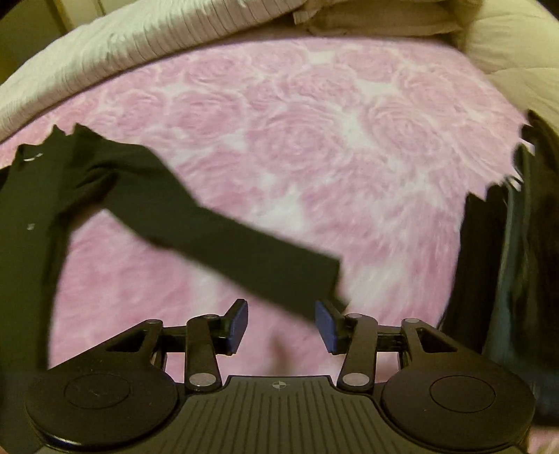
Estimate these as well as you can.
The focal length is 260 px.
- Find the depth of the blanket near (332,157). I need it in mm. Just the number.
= 312
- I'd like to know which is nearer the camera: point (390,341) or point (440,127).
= point (390,341)
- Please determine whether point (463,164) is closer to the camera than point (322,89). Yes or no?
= Yes.
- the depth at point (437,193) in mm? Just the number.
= 277
